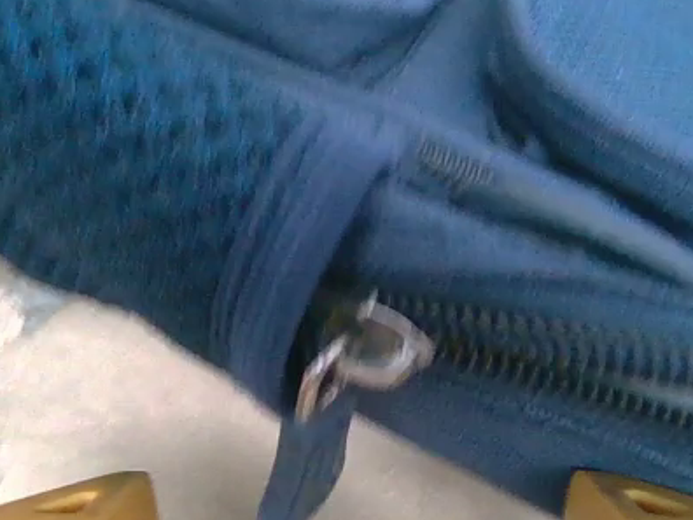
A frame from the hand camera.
Looking through the camera, the spot at (622, 317) is about 7.2 cm away.
From the lens, the spot at (622, 457) is about 8.5 cm away.
Looking through the camera, the spot at (424, 274) is about 7.1 cm away.
The spot at (629, 296) has a depth from the camera of 7.3 cm.
From the viewpoint of this photo, the spot at (569, 335) is 7.3 cm away.
Seen from the camera, the spot at (123, 156) lies at a depth of 6.2 cm.
The spot at (144, 56) and the spot at (622, 317) are 5.4 cm apart.
The Euclidean distance from the spot at (123, 156) to the spot at (622, 457) measures 6.8 cm.
